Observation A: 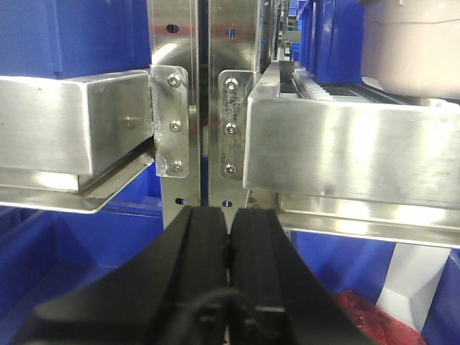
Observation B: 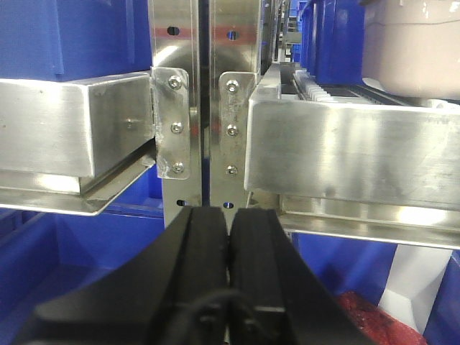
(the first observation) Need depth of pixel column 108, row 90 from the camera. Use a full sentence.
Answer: The photo places pixel column 108, row 90 at a depth of 0.280 meters.
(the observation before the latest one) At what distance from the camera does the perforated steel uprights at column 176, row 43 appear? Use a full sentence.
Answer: The depth of the perforated steel uprights at column 176, row 43 is 0.340 meters.
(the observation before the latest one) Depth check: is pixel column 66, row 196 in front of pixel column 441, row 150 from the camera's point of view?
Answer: No.
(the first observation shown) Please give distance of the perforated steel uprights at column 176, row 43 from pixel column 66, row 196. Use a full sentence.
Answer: Going straight from the perforated steel uprights at column 176, row 43 to pixel column 66, row 196 covers 0.171 meters.
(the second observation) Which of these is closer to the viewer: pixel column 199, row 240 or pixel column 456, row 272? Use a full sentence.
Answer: Of pixel column 199, row 240 and pixel column 456, row 272, nearest the camera position is pixel column 199, row 240.
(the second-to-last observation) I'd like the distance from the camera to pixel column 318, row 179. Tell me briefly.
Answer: The depth of pixel column 318, row 179 is 0.243 meters.
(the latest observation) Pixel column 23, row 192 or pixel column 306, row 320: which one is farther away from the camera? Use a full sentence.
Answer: Of pixel column 23, row 192 and pixel column 306, row 320, the camera is farther from pixel column 23, row 192.
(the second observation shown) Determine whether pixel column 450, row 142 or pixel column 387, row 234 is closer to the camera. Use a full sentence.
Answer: Checking pixel column 450, row 142 against pixel column 387, row 234, the one with less depth is pixel column 450, row 142.
